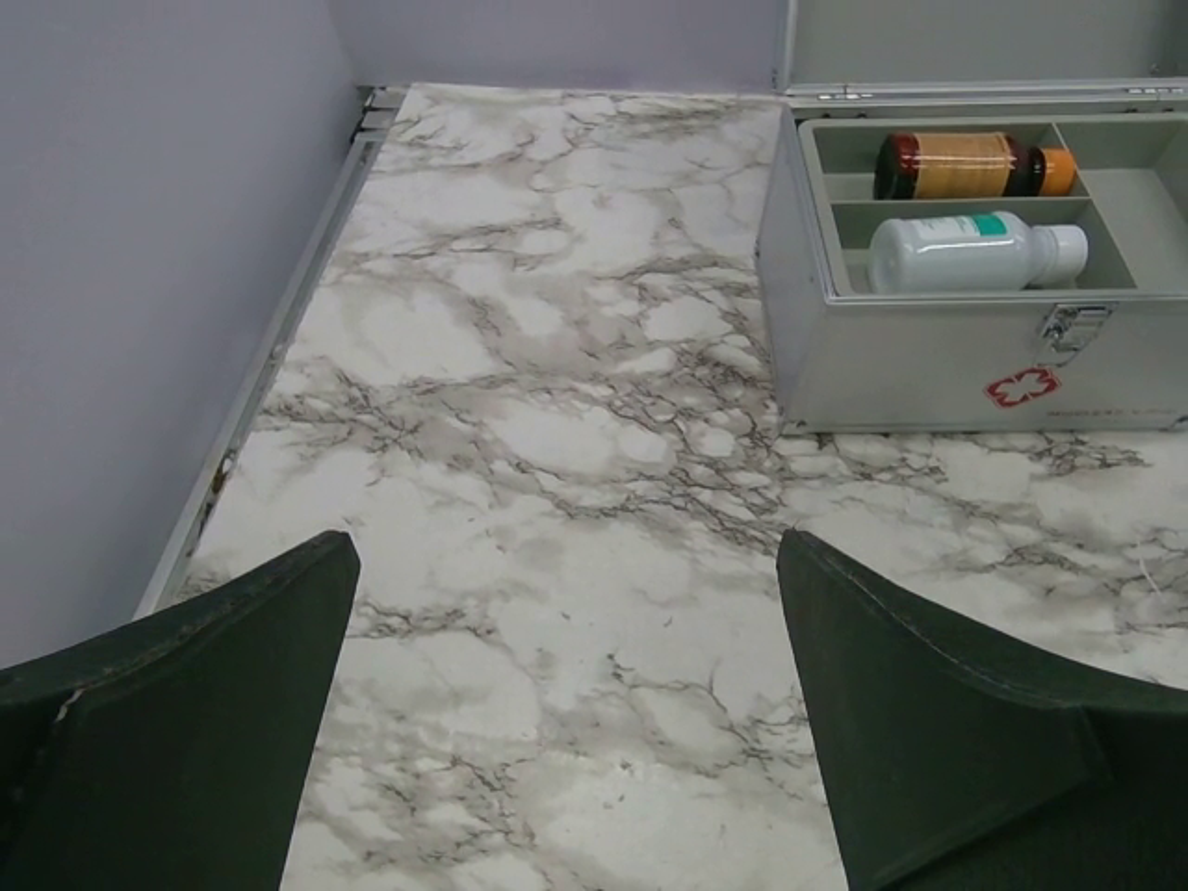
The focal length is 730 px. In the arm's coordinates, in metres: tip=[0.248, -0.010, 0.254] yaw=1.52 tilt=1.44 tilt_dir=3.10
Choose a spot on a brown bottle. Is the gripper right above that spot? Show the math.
Brown bottle: at (921, 166)
Spot straight below the gripper: (599, 759)
Gap right in the picture ≈ 0.177 m
Gap up in the picture ≈ 0.278 m
Picture right, in the arm's axes = (cos(yaw), sin(yaw)) = (cos(1.52), sin(1.52)) = (0.051, 0.999)
Picture up, in the arm's axes = (-sin(yaw), cos(yaw)) = (-0.999, 0.051)
Move = gap right · picture right + gap up · picture up = 0.177 · (0.051, 0.999) + 0.278 · (-0.999, 0.051) = (-0.269, 0.191) m
New position = tip + move = (0.248, -0.010) + (-0.269, 0.191) = (-0.021, 0.181) m
Length of the move = √((-0.269)² + 0.191²) = 0.330 m
Lined up (within 0.02 m)? 0.330 ≥ 0.02, so no
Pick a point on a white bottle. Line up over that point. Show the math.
White bottle: at (984, 251)
Spot straight below the gripper: (599, 759)
Gap right in the picture ≈ 0.193 m
Gap up in the picture ≈ 0.211 m
Picture right, in the arm's axes = (cos(yaw), sin(yaw)) = (cos(1.52), sin(1.52)) = (0.051, 0.999)
Picture up, in the arm's axes = (-sin(yaw), cos(yaw)) = (-0.999, 0.051)
Move = gap right · picture right + gap up · picture up = 0.193 · (0.051, 0.999) + 0.211 · (-0.999, 0.051) = (-0.201, 0.204) m
New position = tip + move = (0.248, -0.010) + (-0.201, 0.204) = (0.047, 0.194) m
Length of the move = √((-0.201)² + 0.204²) = 0.286 m
Lined up before moving (within 0.02 m)? 0.286 ≥ 0.02, so no
